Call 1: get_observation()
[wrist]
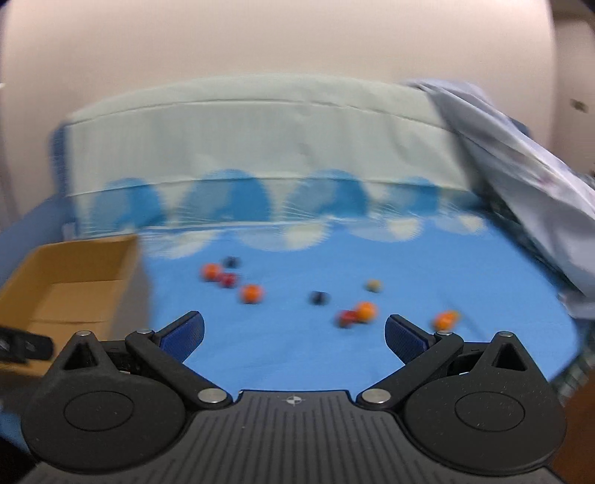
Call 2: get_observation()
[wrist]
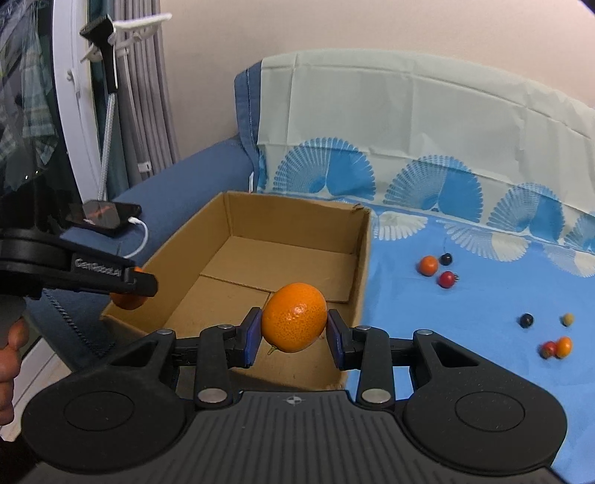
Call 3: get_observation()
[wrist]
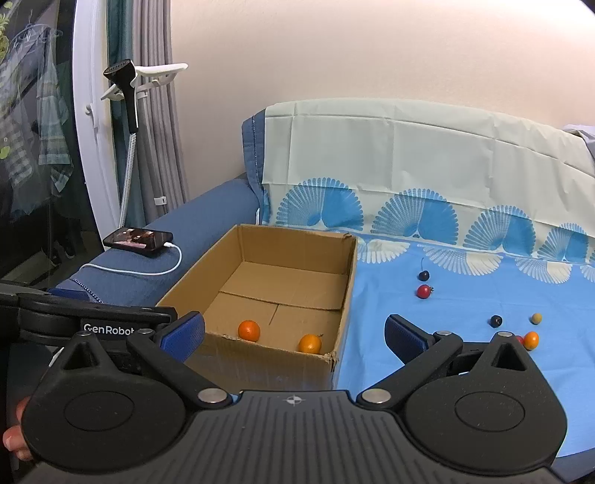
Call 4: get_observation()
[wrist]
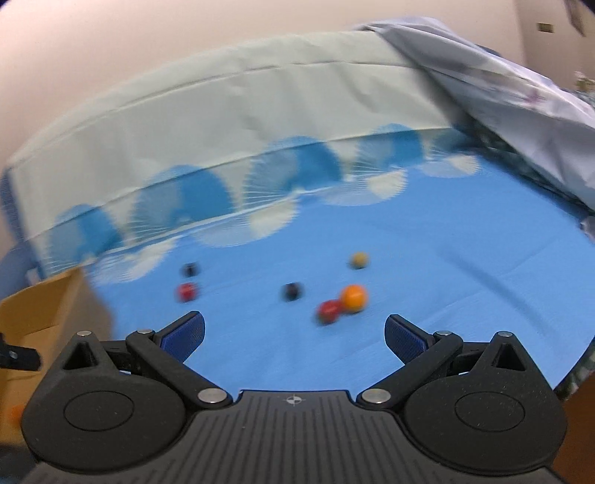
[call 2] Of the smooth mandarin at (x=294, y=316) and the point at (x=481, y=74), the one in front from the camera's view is the smooth mandarin at (x=294, y=316).
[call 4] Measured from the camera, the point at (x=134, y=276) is 53.5 cm away.
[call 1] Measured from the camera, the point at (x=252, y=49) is 71.5 cm away.
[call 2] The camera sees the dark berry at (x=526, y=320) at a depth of 35.9 cm.
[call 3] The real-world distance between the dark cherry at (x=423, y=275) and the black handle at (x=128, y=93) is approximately 102.9 cm.
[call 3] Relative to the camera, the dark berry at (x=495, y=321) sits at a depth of 46.3 cm.
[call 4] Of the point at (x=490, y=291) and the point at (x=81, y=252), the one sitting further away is the point at (x=81, y=252).
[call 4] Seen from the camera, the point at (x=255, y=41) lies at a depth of 55.9 cm.
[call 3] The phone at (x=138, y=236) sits 50.8 cm from the camera.
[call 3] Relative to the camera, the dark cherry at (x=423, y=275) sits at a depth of 62.7 cm.
